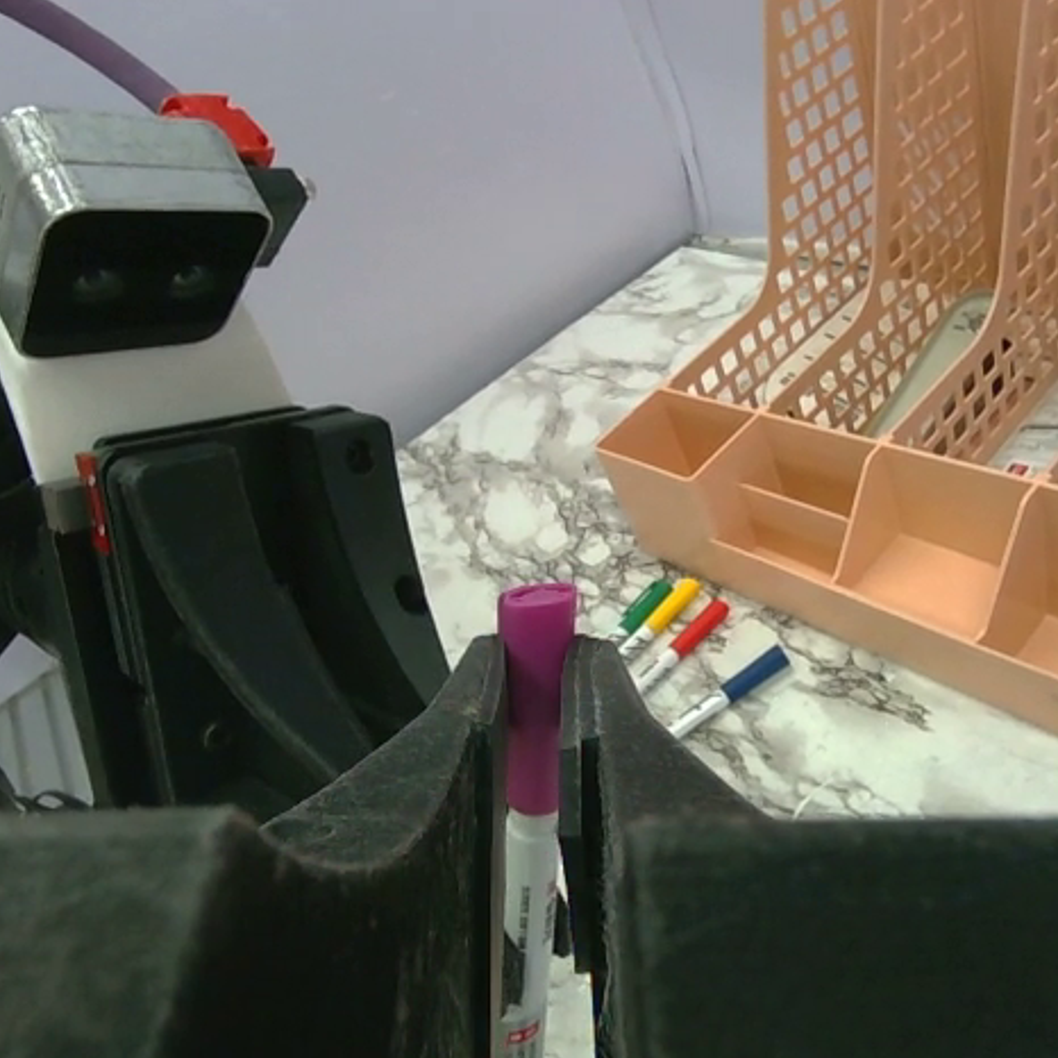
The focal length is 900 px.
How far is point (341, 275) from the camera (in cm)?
76.8
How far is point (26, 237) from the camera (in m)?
0.148
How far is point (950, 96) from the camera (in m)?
0.533
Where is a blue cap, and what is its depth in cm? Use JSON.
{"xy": [775, 661], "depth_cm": 47.6}
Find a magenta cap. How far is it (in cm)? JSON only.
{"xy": [532, 616], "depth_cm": 13.8}
